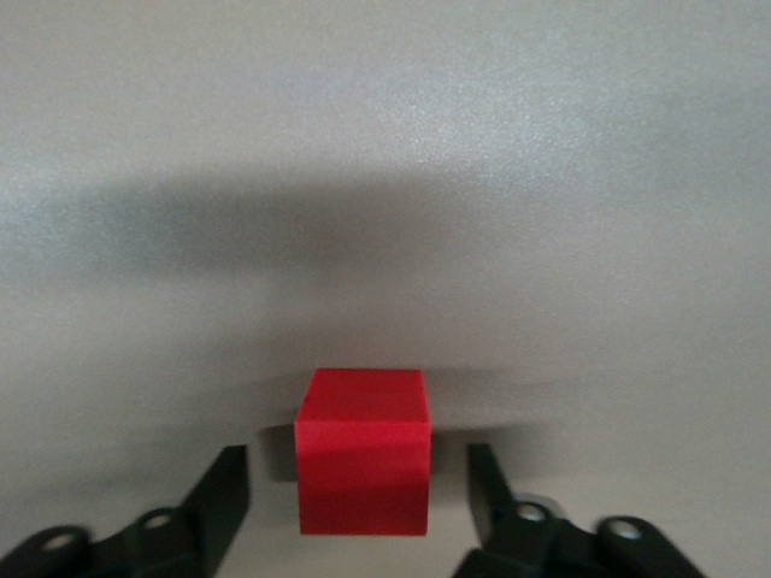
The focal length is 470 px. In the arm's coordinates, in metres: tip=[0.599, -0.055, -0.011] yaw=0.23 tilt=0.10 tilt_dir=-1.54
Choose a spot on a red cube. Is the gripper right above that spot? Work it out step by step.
Red cube: pixel (363, 424)
Going straight down, the gripper lands at: (357, 460)
Offset right in the image: about 0.004 m
Offset up in the image: about 0.032 m
Image right, in the arm's axes = (cos(yaw), sin(yaw)) = (cos(0.23), sin(0.23)) = (0.974, 0.228)
Image up, in the arm's axes = (-sin(yaw), cos(yaw)) = (-0.228, 0.974)
Move = offset right * image right + offset up * image up = 0.004 * (0.974, 0.228) + 0.032 * (-0.228, 0.974) = (-0.003, 0.032) m
Goal = tip + move = (0.599, -0.055) + (-0.003, 0.032) = (0.596, -0.023) m
Distance to move = sqrt((-0.003)^2 + 0.032^2) = 0.032 m
Lined up (within 0.02 m)? 0.032 >= 0.02, so no
